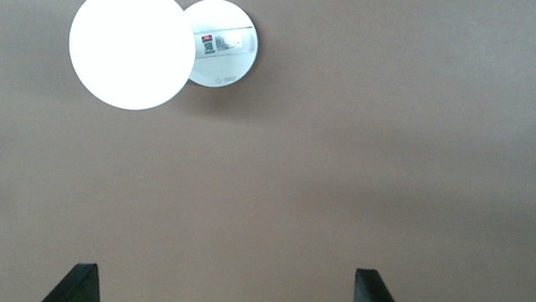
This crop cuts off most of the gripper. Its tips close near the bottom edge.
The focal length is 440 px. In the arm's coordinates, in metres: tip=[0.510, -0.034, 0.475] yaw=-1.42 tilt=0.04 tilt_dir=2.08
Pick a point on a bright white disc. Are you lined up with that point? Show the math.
Bright white disc: pixel (130, 34)
Spot straight below the gripper: (261, 138)
Error right in the image ≈ -0.112 m
Error up in the image ≈ 0.126 m
Image right, in the arm's axes = (cos(yaw), sin(yaw)) = (cos(-1.42), sin(-1.42)) = (0.150, -0.989)
Image up, in the arm's axes = (-sin(yaw), cos(yaw)) = (0.989, 0.150)
Move = error right × image right + error up × image up = -0.112 × (0.150, -0.989) + 0.126 × (0.989, 0.150) = (0.108, 0.130) m
New position = tip + move = (0.510, -0.034) + (0.108, 0.130) = (0.618, 0.096) m
Distance to move = √(0.108² + 0.130²) = 0.169 m
Lined up (within 0.02 m)? 0.169 ≥ 0.02, so no
